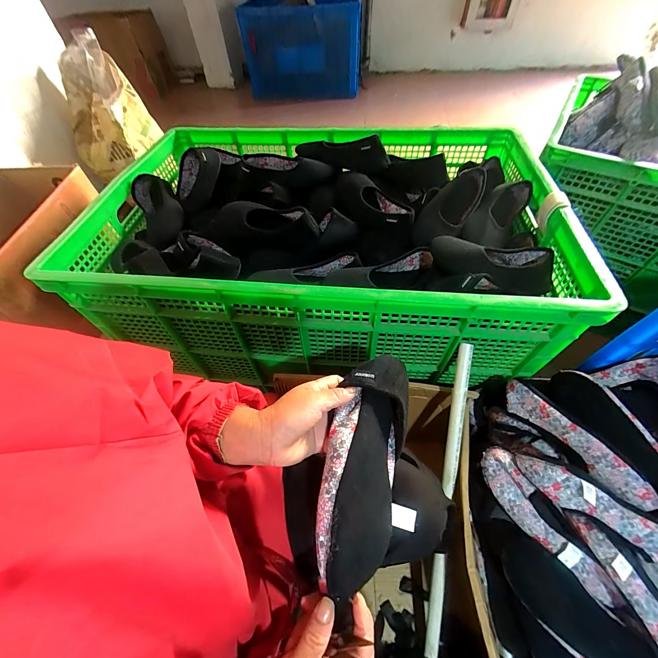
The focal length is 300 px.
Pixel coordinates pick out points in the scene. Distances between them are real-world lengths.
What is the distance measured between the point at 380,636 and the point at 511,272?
30.91 inches

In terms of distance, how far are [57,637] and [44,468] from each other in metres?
0.09

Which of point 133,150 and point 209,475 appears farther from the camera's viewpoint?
point 133,150

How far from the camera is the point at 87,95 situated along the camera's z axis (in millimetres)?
1155

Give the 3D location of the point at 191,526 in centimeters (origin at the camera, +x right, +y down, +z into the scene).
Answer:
(-10.3, 14.7, 22.2)

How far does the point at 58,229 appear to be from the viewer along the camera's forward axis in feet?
2.65

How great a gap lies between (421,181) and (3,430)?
86.1 cm

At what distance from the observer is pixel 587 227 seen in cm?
85.7

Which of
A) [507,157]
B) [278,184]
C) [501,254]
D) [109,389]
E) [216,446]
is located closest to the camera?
[109,389]

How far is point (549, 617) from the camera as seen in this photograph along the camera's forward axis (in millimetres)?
409

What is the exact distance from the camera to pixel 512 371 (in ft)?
2.10

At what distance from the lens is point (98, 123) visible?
1136mm

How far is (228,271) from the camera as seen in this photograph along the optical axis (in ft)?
1.94

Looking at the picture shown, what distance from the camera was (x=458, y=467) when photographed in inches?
22.12

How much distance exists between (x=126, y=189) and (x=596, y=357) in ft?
3.70

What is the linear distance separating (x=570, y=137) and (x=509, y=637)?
1.16 meters

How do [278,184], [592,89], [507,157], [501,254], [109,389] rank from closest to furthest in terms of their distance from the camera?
[109,389] < [501,254] < [278,184] < [507,157] < [592,89]

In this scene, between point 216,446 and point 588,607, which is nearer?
point 216,446

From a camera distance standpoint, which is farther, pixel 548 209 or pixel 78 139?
pixel 78 139

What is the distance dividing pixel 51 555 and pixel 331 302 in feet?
1.38

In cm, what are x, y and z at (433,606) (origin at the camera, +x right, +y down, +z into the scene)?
(19.7, 52.4, 56.1)

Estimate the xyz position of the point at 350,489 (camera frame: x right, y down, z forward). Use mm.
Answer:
(21, 155, 286)

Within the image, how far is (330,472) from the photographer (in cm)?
29.4
